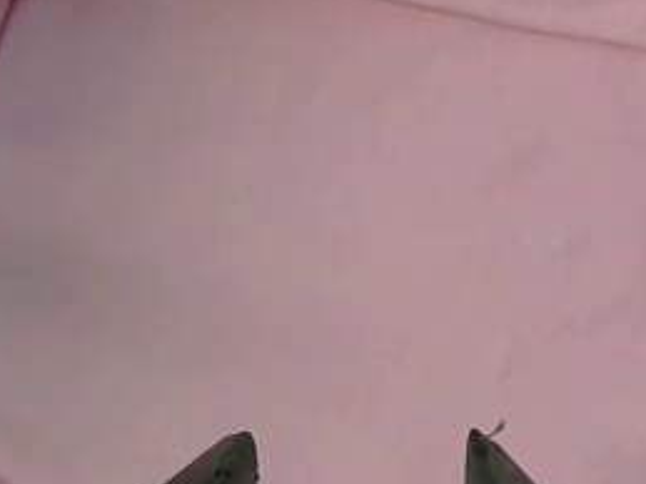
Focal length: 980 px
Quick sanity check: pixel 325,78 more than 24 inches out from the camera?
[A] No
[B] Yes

[A] No

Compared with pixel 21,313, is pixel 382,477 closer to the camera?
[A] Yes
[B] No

[A] Yes

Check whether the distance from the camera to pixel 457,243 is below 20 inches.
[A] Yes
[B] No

[A] Yes

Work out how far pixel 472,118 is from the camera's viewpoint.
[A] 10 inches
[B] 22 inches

[A] 10 inches

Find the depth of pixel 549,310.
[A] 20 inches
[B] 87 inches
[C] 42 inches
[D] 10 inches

[D] 10 inches

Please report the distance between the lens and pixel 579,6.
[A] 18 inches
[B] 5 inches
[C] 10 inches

[C] 10 inches

